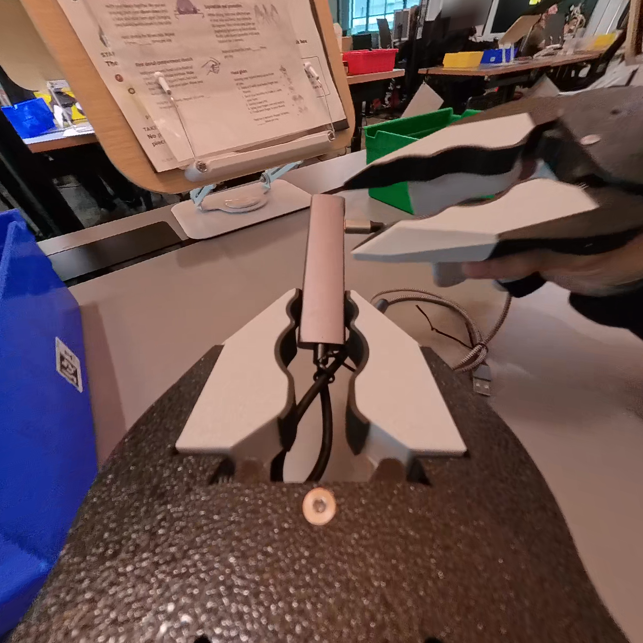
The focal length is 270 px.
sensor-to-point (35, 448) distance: 131 millimetres
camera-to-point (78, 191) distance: 2621 millimetres
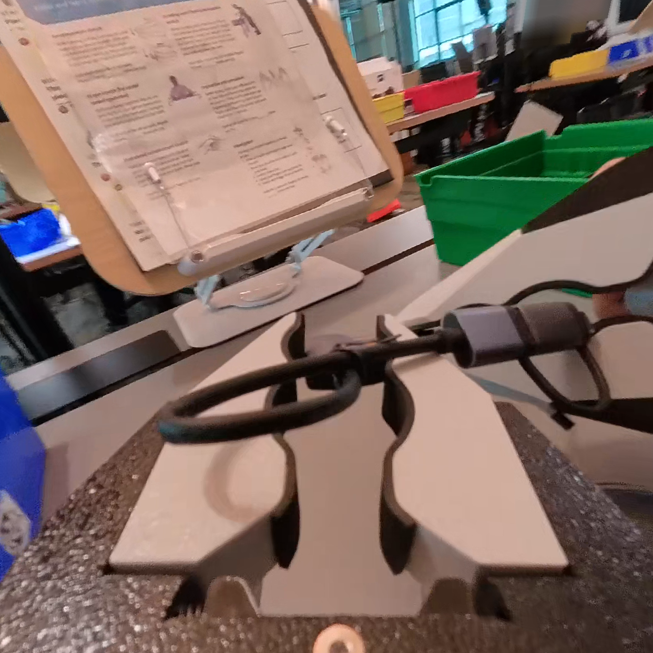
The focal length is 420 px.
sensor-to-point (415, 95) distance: 2156 millimetres
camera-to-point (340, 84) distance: 488 millimetres
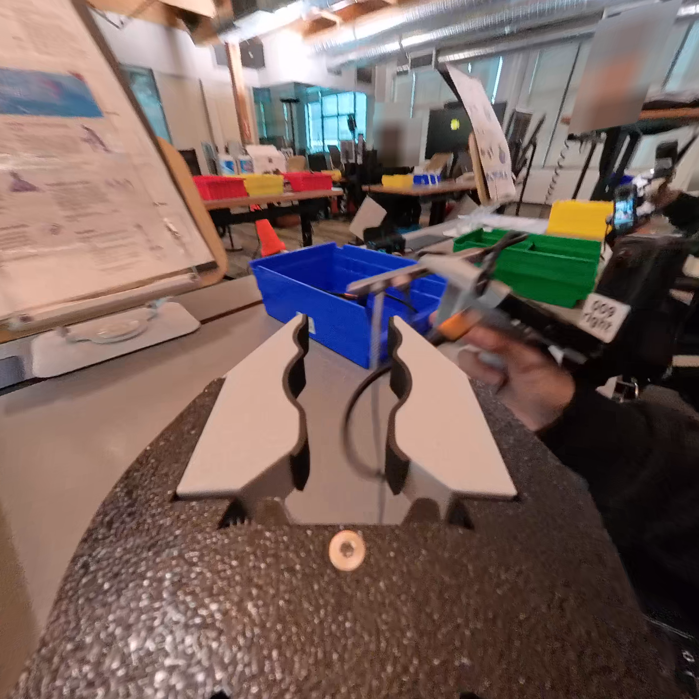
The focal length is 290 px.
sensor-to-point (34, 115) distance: 359 millimetres
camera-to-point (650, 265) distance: 209 millimetres
